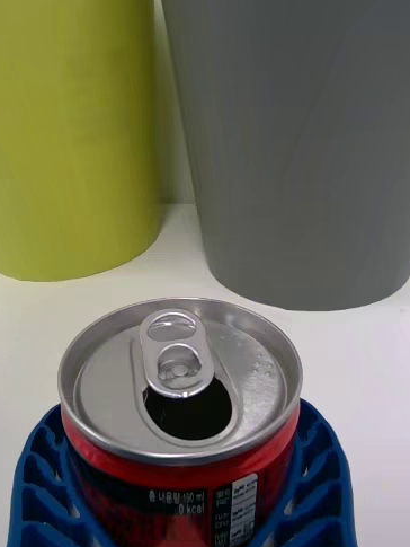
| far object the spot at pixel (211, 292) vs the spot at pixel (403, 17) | The spot at pixel (211, 292). |
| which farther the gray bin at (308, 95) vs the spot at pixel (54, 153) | The spot at pixel (54, 153). |
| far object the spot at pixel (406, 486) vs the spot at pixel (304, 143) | The spot at pixel (304, 143). |
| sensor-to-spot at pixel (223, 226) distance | 0.292 metres. |
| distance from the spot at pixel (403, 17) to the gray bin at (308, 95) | 0.052 metres. |
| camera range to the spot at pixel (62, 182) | 0.309 metres. |
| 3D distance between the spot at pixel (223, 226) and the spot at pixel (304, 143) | 0.080 metres. |
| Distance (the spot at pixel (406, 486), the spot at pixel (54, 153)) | 0.273 metres. |
